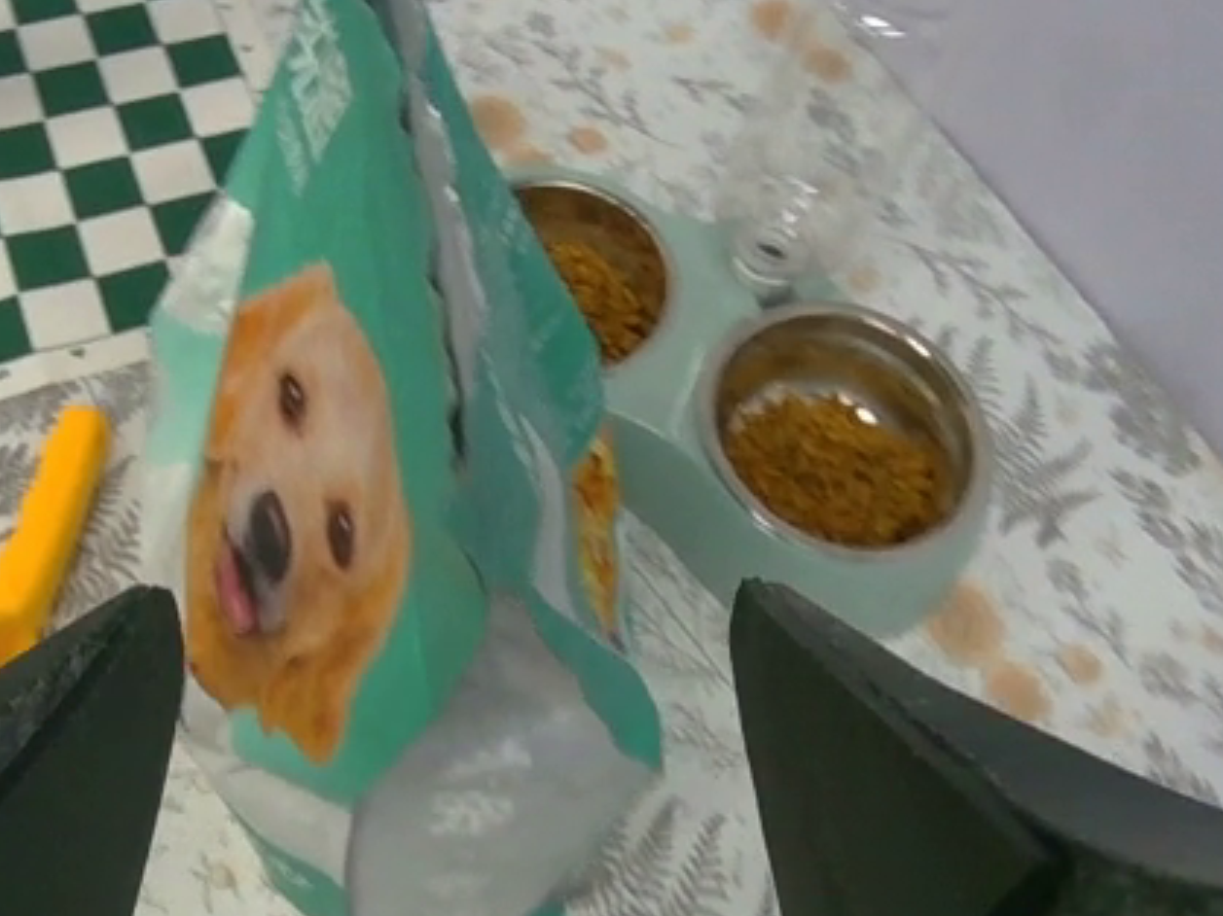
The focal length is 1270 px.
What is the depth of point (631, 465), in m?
0.57
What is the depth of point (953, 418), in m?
0.58
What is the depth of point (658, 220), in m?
0.61
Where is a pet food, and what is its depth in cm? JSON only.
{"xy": [833, 468], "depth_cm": 58.7}
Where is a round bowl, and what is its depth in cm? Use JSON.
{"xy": [807, 351], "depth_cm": 59.3}
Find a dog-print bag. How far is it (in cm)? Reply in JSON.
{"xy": [375, 456], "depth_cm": 26.1}
